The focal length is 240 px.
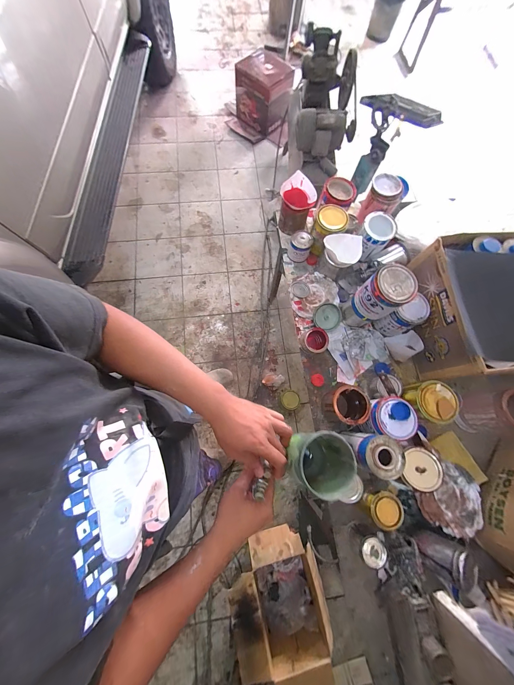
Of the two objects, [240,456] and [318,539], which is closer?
[240,456]

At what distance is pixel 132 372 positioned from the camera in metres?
0.36

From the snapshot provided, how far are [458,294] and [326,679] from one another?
143.0cm

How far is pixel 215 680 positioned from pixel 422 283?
1825 mm

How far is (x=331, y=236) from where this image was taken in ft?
2.42

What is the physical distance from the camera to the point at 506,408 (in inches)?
24.53

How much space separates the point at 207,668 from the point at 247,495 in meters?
1.42

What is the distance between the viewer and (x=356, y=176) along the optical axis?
1.06m

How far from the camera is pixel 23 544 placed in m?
0.17

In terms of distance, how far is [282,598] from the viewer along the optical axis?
1.06m

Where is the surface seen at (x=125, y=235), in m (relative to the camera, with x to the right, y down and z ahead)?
(-0.940, -0.766, 1.726)

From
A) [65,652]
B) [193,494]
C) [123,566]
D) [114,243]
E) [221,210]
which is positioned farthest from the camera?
[221,210]

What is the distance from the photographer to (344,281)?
83.7 cm

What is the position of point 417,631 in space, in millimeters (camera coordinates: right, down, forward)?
(662, 1192, 992)

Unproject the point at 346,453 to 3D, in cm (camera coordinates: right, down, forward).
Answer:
(13.1, 16.3, 35.4)

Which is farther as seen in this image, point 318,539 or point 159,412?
point 318,539

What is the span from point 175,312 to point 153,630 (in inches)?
54.61

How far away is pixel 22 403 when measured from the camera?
0.20 meters

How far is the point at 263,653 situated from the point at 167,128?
311.7 cm

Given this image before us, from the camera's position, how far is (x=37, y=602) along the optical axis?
0.17 meters

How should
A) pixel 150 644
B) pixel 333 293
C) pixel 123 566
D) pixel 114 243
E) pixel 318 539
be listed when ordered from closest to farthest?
pixel 123 566
pixel 150 644
pixel 333 293
pixel 318 539
pixel 114 243

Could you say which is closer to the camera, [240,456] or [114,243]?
[240,456]

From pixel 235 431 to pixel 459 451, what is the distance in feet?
2.43
